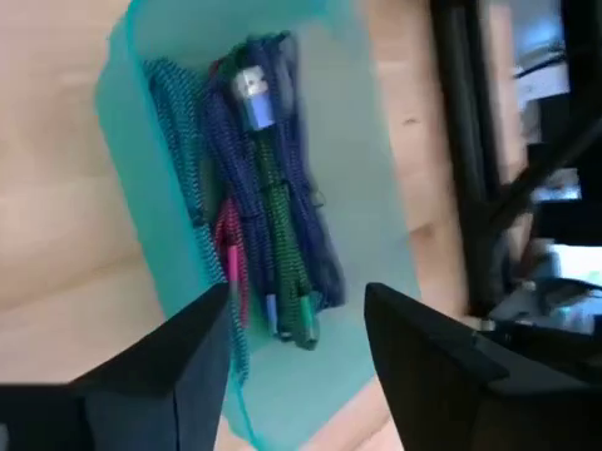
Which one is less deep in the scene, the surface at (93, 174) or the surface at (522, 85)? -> the surface at (93, 174)
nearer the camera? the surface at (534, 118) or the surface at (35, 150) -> the surface at (35, 150)
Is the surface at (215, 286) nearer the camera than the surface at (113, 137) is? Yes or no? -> yes
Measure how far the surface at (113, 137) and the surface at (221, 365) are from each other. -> approx. 0.139 meters
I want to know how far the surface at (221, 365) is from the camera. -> approx. 0.086 meters
